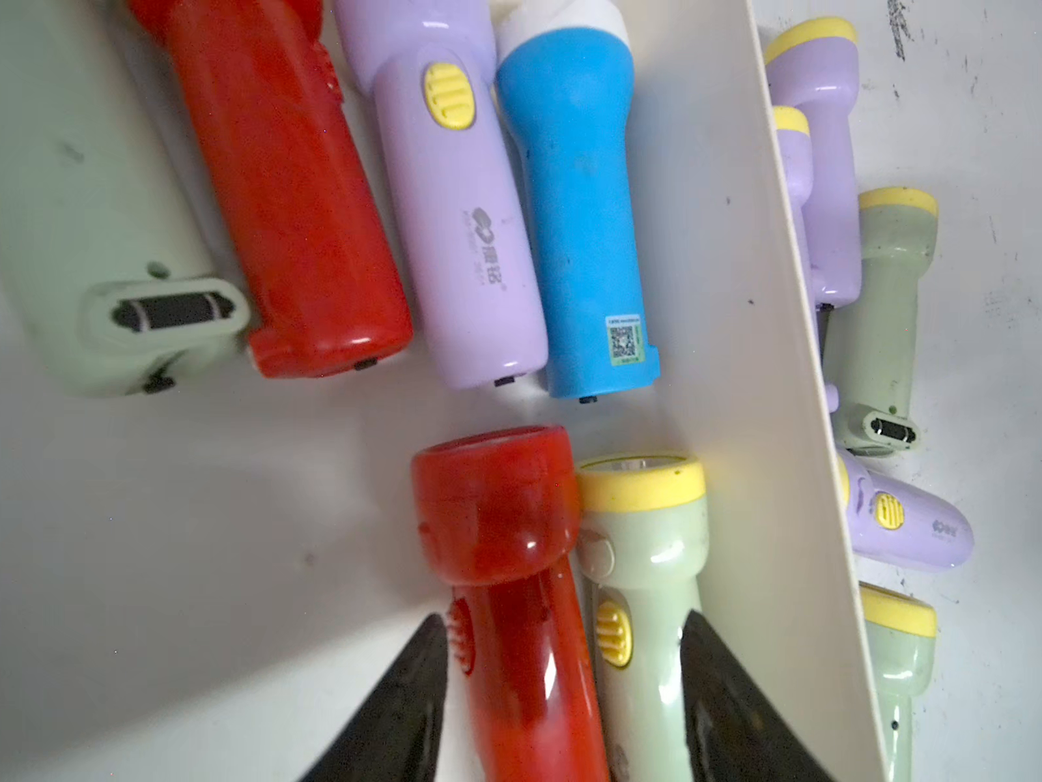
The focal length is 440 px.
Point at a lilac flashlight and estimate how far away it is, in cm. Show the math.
Position in the image: (418, 47)
Opposite edges: (392, 197), (512, 174)
Size in the image = sqrt((512 - 392)**2 + (197 - 174)**2) = 122 px
Real size ~ 3.4 cm
Distance = focal length * real size / size in the image = 440 * 3.4 / 122 = 12.3 cm
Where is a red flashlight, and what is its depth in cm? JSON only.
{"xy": [253, 66], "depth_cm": 10.4}
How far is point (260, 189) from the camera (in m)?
0.104
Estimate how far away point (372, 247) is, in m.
0.114
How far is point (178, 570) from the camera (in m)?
0.114
